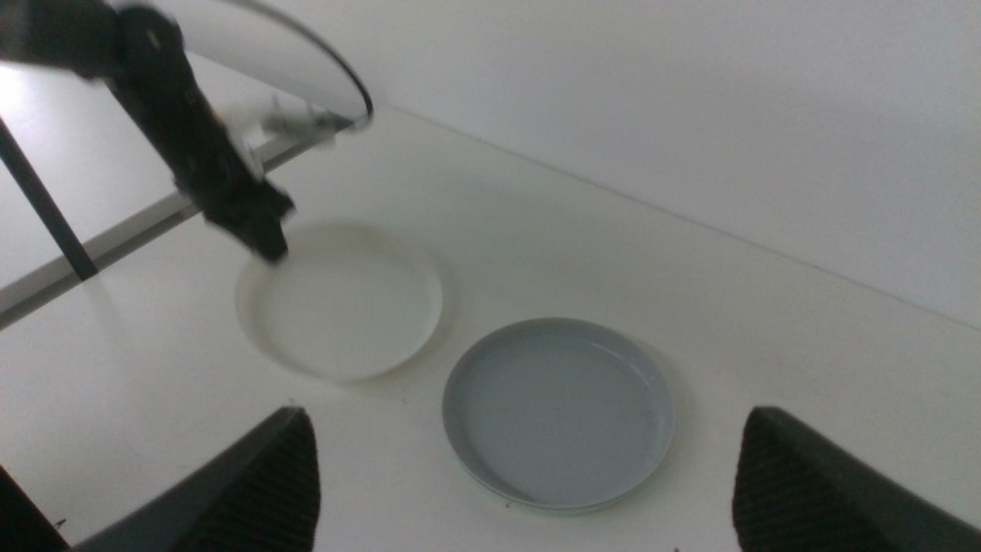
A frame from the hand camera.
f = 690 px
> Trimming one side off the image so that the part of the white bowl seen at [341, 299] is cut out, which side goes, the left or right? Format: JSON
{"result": "left"}
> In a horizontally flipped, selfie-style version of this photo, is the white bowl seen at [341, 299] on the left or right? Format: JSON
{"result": "right"}
